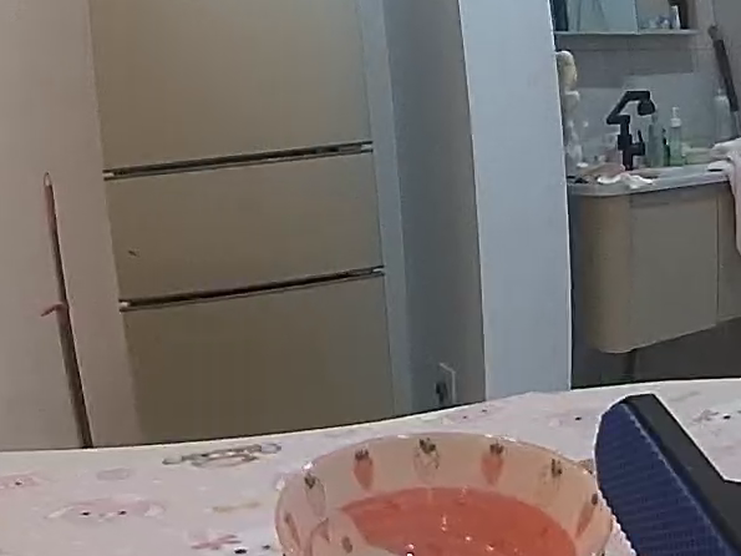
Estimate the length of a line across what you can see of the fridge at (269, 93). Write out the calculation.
Physical size ≈ 50.5 cm
Opposite edges: (99, 111), (364, 84)
Size in pixels = √((364 - 99)² + (111 - 84)²) = 266 px
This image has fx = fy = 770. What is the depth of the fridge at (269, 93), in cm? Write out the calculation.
Distance = focal length × physical size / size in pixels = 770 × 50.5 / 266 = 146.2 cm
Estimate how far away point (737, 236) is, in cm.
172.3
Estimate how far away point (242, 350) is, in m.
1.413
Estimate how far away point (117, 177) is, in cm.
137.0
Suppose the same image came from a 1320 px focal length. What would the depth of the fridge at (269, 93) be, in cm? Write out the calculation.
Distance = focal length × physical size / size in pixels = 1320 × 50.5 / 266 = 250.6 cm
